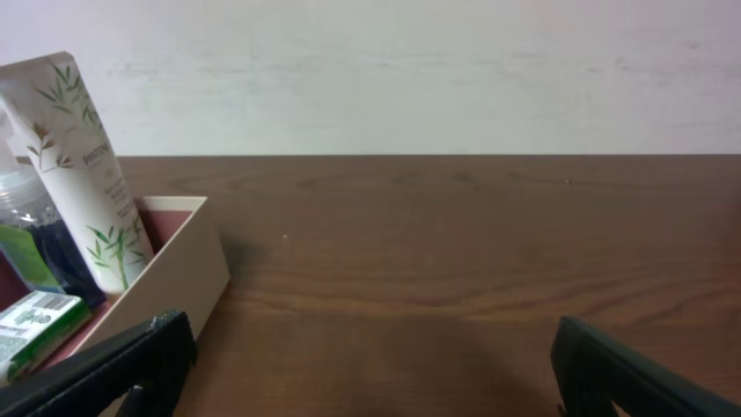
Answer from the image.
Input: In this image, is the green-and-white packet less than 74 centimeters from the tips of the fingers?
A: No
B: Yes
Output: B
